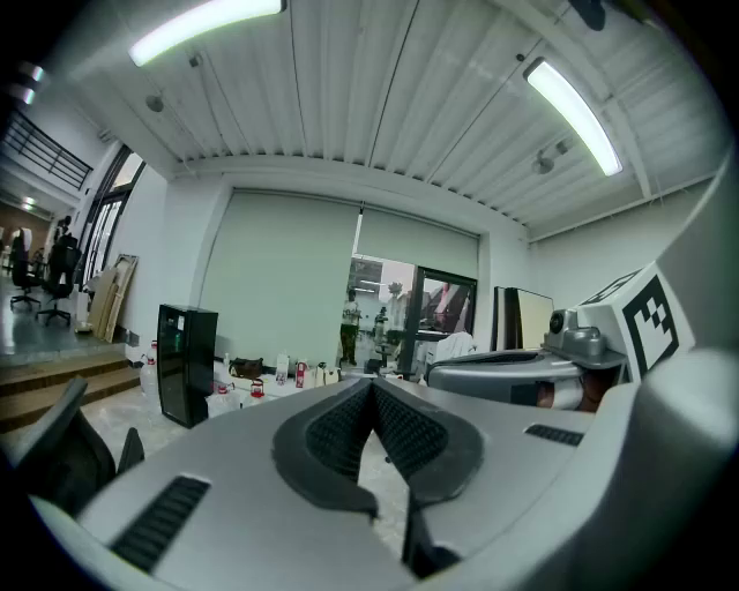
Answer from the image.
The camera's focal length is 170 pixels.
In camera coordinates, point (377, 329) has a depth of 226.7 centimetres.
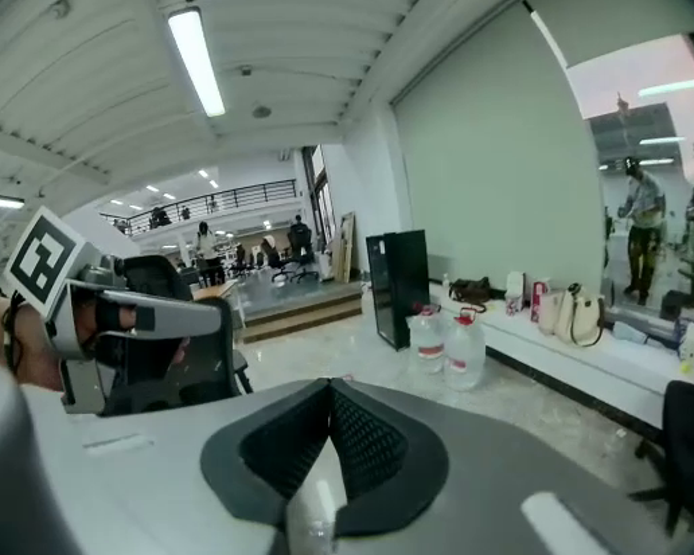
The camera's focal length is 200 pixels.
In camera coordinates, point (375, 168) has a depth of 245.0 centimetres.
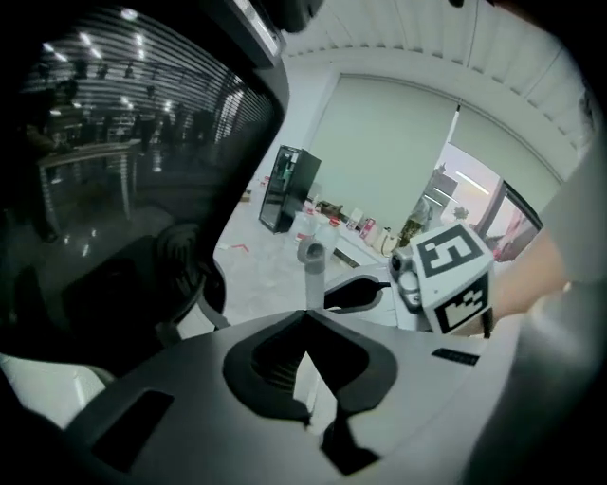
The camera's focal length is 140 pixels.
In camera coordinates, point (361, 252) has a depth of 178.3 centimetres.
